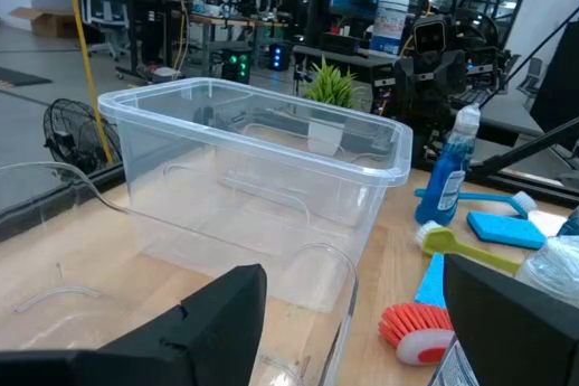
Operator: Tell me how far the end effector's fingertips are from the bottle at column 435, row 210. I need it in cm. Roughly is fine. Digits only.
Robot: 42
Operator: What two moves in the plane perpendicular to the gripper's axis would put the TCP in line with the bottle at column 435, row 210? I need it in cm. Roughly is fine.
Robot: 15 to the right, then 12 down
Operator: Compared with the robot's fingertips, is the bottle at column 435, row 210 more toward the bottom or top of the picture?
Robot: top
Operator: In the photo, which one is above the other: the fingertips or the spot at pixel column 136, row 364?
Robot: the fingertips
